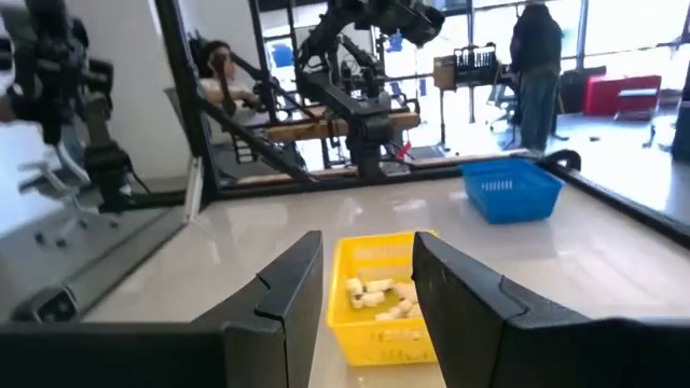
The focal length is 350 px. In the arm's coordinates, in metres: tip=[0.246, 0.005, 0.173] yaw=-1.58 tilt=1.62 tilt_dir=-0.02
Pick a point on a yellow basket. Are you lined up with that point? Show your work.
Yellow basket: pixel (380, 343)
Spot straight below the gripper: below the image
Gap right in the image ≈ 0.001 m
Gap up in the image ≈ 0.148 m
Image right, in the arm's axes = (cos(yaw), sin(yaw)) = (cos(-1.58), sin(-1.58)) = (-0.009, -1.000)
Image up, in the arm's axes = (-sin(yaw), cos(yaw)) = (1.000, -0.009)
Move = gap right × image right + gap up × image up = 0.001 × (-0.009, -1.000) + 0.148 × (1.000, -0.009) = (0.148, -0.002) m
Goal = tip + move = (0.246, 0.005) + (0.148, -0.002) = (0.394, 0.003) m
Distance to move = √(0.148² + (-0.002)²) = 0.148 m
Lined up (within 0.02 m)? 0.148 ≥ 0.02, so no
